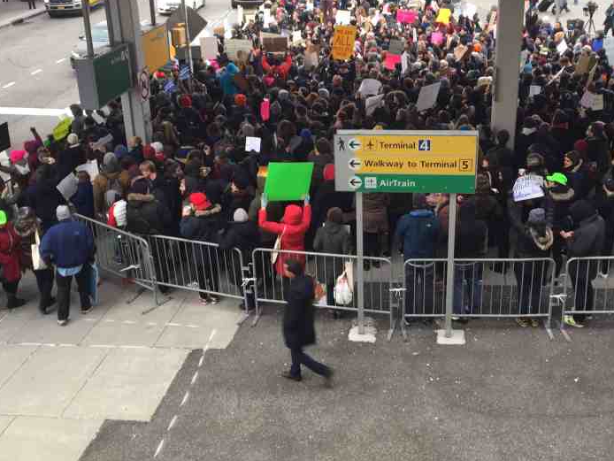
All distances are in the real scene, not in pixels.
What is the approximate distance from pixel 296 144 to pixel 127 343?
3.83 m

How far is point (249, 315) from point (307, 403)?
79.3 inches

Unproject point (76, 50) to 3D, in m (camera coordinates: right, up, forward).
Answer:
(-7.76, 6.05, 25.83)

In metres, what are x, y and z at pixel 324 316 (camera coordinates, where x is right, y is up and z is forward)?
(0.20, -1.01, 9.10)

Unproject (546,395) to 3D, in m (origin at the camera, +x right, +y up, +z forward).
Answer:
(2.28, -1.57, 7.32)

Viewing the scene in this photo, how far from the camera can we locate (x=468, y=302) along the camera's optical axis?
884 centimetres

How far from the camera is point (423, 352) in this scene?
8.17 m

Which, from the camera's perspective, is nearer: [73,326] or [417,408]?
[417,408]

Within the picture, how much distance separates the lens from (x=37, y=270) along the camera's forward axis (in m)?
9.24

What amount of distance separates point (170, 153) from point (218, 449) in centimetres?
564

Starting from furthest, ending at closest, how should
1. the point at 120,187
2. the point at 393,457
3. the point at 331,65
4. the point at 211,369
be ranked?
the point at 331,65, the point at 120,187, the point at 211,369, the point at 393,457

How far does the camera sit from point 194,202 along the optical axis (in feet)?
30.4

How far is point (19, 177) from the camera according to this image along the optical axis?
11.2 meters

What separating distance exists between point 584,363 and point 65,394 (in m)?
5.21

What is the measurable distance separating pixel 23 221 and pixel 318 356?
13.2 feet

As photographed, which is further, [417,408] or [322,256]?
[322,256]

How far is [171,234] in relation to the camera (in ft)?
32.7

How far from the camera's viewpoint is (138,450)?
22.4 feet

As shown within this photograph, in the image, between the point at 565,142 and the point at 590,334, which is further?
the point at 565,142

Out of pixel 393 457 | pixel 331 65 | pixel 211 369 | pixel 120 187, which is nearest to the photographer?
pixel 393 457

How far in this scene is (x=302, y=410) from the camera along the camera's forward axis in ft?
23.9

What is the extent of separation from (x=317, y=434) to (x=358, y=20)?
58.9ft

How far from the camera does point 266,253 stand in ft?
30.7
